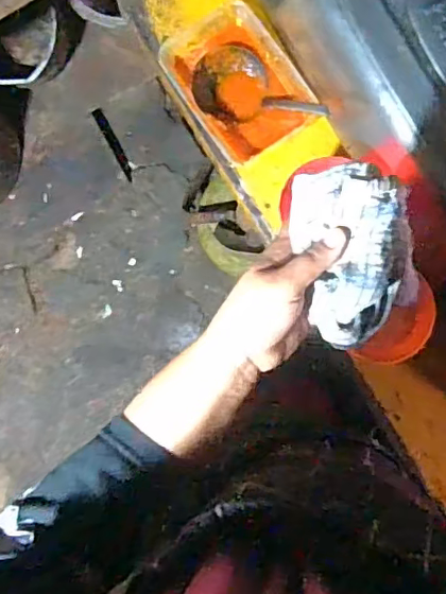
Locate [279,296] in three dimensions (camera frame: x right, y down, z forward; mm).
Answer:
(38, -1, 385)

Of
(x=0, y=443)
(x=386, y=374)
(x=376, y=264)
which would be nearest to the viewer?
(x=376, y=264)

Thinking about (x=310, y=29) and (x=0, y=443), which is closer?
(x=310, y=29)

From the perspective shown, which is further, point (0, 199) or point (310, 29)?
point (0, 199)

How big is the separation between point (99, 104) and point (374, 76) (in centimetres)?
94.5

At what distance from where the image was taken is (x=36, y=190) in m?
1.436

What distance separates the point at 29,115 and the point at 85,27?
0.244 meters

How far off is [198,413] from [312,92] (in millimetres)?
407

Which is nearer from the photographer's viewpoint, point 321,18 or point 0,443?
point 321,18

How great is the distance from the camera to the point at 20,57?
1350mm

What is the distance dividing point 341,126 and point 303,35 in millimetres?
112

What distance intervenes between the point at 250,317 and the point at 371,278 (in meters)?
0.084

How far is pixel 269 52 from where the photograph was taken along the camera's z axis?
66.4cm

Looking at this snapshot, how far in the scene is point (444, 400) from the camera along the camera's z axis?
2.250 feet

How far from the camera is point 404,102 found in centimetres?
60.2

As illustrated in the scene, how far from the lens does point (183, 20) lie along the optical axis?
730mm

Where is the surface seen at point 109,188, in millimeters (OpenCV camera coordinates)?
(-264, -261, 1411)

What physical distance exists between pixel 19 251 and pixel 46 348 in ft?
0.778

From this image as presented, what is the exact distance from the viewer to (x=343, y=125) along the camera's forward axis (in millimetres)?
673

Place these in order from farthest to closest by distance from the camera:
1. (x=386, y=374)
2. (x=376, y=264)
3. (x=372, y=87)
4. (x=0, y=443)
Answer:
(x=0, y=443) → (x=386, y=374) → (x=372, y=87) → (x=376, y=264)

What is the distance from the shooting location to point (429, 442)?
0.692 meters

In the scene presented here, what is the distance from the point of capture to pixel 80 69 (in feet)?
4.533

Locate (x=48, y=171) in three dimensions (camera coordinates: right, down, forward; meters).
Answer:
(-0.414, -0.304, 1.431)
